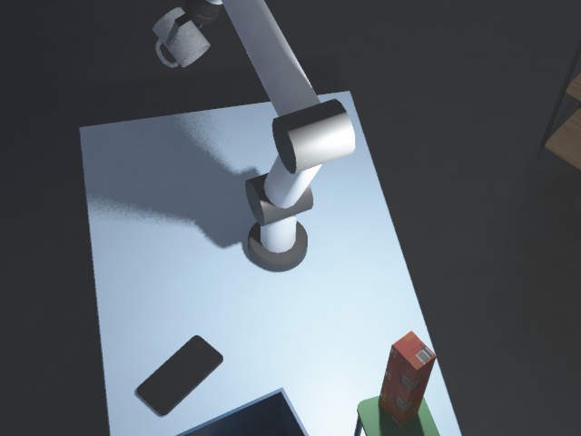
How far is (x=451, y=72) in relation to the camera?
10.096ft

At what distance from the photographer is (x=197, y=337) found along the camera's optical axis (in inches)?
70.08

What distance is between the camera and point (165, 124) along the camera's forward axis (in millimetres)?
2095

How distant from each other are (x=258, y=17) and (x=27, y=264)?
49.85 inches

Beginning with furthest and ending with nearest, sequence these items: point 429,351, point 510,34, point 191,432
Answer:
point 510,34, point 191,432, point 429,351

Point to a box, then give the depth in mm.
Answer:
(406, 377), 1280 mm

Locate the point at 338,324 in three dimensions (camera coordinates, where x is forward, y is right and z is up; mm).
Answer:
(1813, 92, -206)

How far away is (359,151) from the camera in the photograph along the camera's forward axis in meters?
2.064

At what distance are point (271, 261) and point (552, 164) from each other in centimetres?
133.3

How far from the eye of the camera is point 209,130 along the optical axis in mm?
2089

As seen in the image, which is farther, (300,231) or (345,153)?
(300,231)

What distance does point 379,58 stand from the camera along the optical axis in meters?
3.105

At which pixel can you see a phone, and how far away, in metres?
(180, 375), 1.734 metres

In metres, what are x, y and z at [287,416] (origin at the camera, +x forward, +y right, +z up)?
(1.628, -0.005, -0.343)

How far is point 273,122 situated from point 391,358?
1.361 feet

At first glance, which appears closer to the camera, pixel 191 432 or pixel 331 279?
pixel 191 432

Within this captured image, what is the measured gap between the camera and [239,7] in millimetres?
1689

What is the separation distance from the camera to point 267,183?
168.2cm

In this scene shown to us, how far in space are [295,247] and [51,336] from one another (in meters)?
0.921
